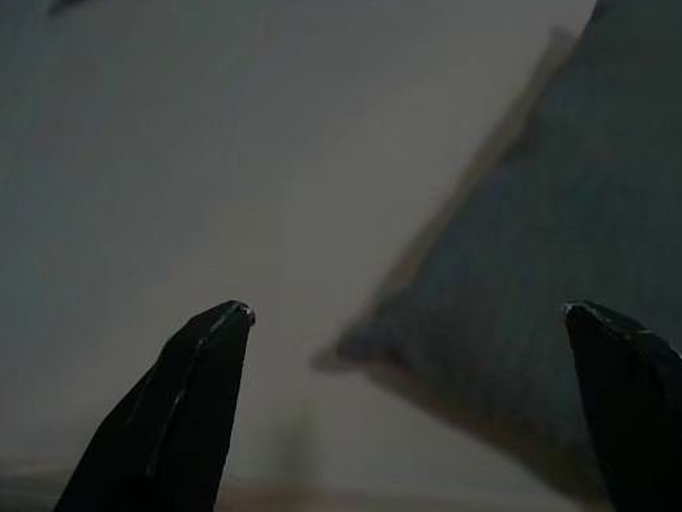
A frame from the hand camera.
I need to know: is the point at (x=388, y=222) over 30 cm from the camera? yep
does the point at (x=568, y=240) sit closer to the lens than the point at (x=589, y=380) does nope
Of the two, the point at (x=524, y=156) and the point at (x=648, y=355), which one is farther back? the point at (x=524, y=156)
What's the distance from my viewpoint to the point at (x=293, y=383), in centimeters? approximately 34.4 cm
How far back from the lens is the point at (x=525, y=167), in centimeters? approximately 31.0 cm
